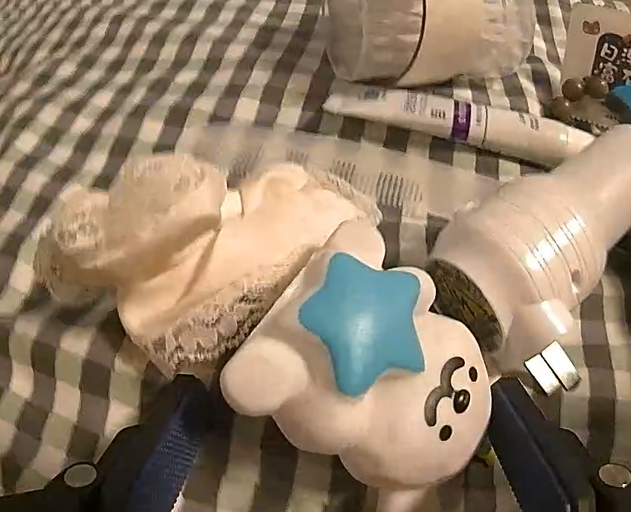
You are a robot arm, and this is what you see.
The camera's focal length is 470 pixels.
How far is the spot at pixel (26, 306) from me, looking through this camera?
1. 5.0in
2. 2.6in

1

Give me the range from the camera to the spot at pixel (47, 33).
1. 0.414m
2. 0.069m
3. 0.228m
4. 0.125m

3

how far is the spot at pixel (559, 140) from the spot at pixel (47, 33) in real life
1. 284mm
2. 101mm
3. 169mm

1

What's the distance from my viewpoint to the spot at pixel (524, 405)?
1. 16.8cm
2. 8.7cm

2

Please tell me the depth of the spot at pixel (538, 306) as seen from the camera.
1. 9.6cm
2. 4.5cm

1

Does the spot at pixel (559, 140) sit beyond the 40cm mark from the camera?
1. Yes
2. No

2

